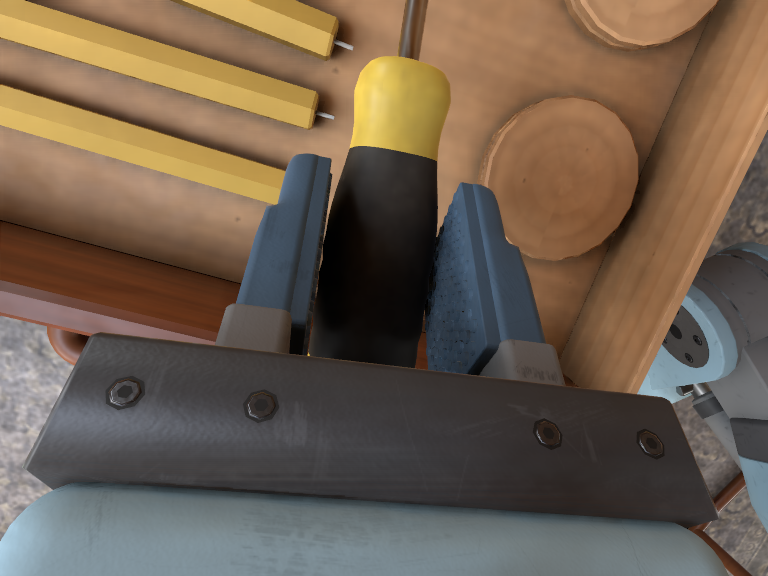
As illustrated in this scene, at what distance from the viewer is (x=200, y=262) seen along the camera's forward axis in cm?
25.2

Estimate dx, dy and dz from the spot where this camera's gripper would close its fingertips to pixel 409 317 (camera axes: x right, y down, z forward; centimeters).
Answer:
(0.7, 2.8, -0.6)

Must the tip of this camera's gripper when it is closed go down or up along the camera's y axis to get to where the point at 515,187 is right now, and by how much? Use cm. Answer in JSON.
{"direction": "up", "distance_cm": 3.6}

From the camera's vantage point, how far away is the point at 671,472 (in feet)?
0.223

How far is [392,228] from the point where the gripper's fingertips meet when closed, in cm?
1.4

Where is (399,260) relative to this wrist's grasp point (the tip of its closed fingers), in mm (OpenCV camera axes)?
(4, 12, -12)

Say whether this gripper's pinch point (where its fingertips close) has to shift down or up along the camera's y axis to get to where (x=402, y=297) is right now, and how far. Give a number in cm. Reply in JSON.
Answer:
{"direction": "down", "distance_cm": 2.2}

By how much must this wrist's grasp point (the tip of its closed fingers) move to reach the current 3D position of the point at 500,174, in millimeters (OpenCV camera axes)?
(64, -42, 110)

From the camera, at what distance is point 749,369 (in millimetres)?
467

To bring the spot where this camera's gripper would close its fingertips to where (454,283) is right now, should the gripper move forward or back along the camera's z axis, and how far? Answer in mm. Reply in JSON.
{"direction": "back", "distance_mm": 21}

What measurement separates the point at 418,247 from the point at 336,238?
2.2 cm

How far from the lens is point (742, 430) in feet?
1.663

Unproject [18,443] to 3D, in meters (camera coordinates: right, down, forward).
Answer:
(-0.794, 0.338, 0.957)

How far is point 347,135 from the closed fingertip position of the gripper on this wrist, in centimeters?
13.1

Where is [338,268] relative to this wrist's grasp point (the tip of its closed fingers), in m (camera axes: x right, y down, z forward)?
(-0.012, 0.014, -0.011)

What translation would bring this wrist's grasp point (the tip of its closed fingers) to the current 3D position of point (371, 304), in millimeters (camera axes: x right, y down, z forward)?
(-3, 24, -11)

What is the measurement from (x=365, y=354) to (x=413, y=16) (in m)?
0.092

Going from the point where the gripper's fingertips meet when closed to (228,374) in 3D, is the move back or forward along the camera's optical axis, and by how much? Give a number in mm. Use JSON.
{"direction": "back", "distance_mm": 67}

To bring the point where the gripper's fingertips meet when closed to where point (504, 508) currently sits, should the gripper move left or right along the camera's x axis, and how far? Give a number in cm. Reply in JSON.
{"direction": "right", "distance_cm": 1.7}
